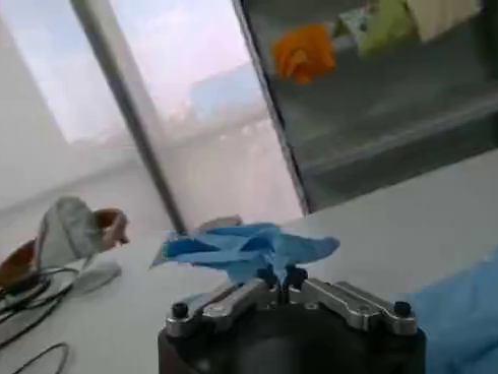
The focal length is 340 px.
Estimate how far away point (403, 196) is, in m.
0.58
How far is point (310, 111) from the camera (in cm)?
146.7
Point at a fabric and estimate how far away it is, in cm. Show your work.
Location: (70, 235)
Endpoints: (39, 234), (98, 227)
Apparent size = √((98 − 39)² + (234 − 227)²) = 59 px
True size ≈ 25.8 cm
Distance from the camera = focal length × true size / apparent size = 340 × 25.8 / 59 = 148.7 cm
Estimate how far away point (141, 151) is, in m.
1.75
